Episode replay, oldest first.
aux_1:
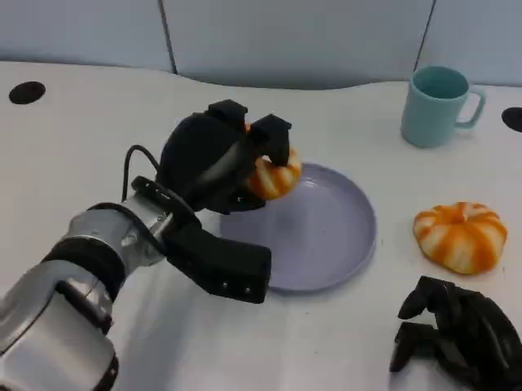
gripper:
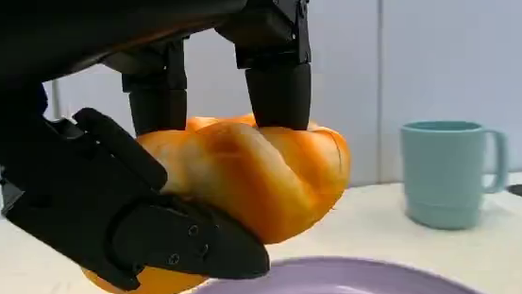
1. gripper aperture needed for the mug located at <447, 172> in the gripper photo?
Something like 9.4 cm.
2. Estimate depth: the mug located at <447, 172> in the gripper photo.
The camera is 31.9 cm from the mug located at <447, 172> in the gripper photo.
